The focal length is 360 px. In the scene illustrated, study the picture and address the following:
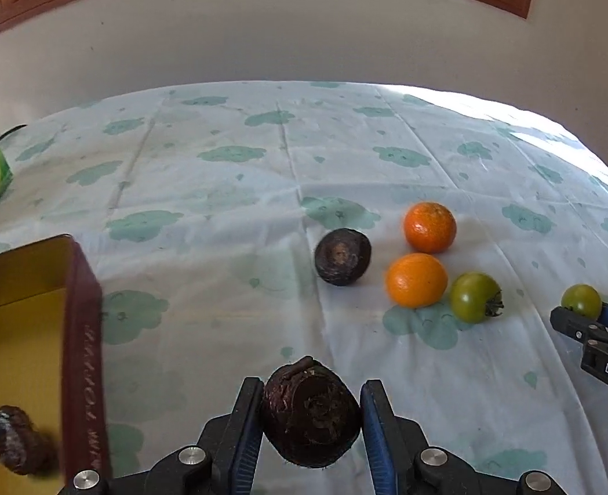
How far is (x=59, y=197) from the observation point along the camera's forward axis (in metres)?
0.308

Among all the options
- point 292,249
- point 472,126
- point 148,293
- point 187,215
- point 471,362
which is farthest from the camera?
point 472,126

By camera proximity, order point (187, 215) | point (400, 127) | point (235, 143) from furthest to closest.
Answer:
1. point (400, 127)
2. point (235, 143)
3. point (187, 215)

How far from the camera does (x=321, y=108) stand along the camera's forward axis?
466 mm

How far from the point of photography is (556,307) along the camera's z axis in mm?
221

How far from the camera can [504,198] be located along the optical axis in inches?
13.48

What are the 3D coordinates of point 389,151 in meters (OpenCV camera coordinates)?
(0.095, -0.110, 0.387)

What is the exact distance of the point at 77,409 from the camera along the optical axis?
0.423ft

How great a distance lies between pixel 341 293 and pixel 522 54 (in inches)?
43.63

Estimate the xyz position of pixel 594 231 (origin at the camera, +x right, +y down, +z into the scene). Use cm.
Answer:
(34.8, -3.3, 32.6)

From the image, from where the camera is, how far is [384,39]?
0.817m

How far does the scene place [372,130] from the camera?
0.427 metres

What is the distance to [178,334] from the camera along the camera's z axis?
0.670 ft

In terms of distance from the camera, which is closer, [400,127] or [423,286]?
[423,286]

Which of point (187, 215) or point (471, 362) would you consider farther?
point (187, 215)

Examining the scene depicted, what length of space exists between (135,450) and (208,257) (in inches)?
5.60

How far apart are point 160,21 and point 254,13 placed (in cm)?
23.0

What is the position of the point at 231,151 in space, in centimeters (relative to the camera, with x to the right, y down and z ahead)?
(-7.7, -10.4, 36.8)

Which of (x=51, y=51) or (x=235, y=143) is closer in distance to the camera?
(x=235, y=143)

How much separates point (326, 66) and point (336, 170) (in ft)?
2.125

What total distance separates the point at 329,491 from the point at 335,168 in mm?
285

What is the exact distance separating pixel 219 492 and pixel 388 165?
13.81 inches

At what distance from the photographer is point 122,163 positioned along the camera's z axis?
0.349 m
